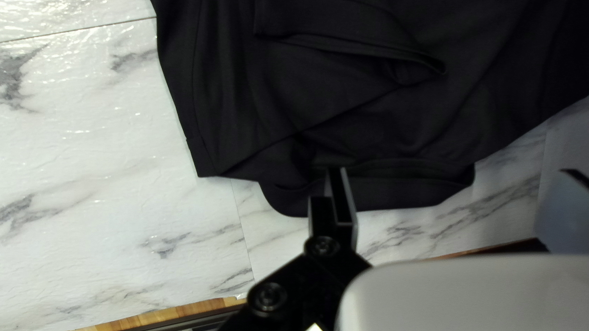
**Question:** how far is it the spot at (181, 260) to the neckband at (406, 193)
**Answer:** 0.226 m

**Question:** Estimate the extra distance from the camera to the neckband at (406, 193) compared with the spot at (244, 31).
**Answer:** 0.056 m

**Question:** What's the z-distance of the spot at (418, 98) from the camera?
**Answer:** 0.315 m

